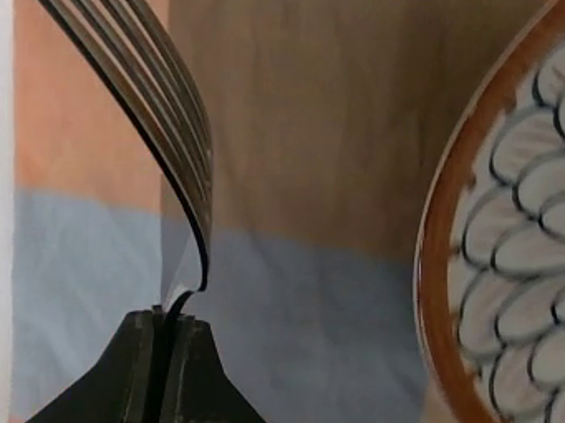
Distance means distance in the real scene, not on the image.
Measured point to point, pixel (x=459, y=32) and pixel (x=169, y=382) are 135mm apart.
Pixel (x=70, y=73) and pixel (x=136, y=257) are 67mm apart.
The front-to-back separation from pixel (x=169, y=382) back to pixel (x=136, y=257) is 129mm.
